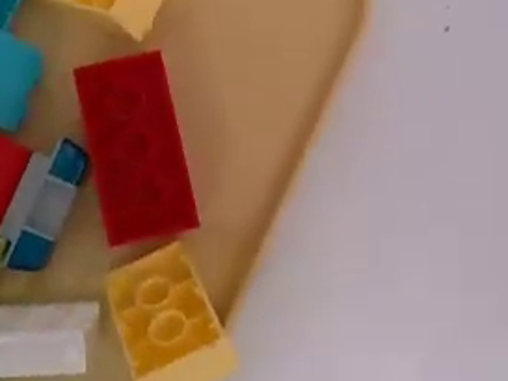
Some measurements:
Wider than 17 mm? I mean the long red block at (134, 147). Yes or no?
Yes.
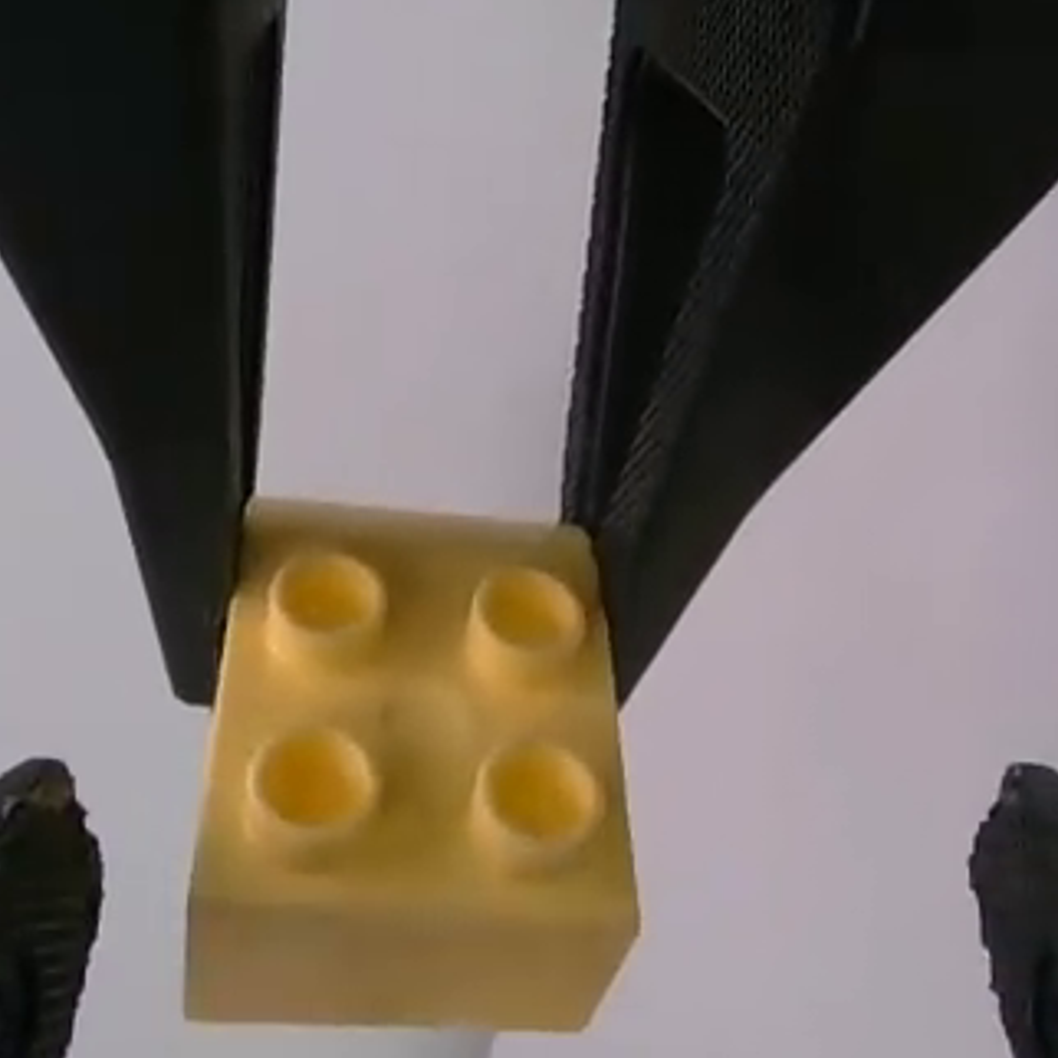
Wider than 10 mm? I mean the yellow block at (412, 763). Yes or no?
Yes.
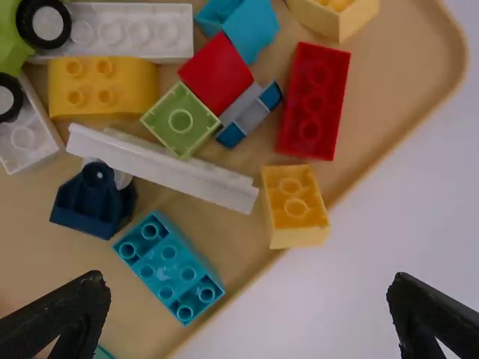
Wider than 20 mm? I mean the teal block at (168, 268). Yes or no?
Yes.
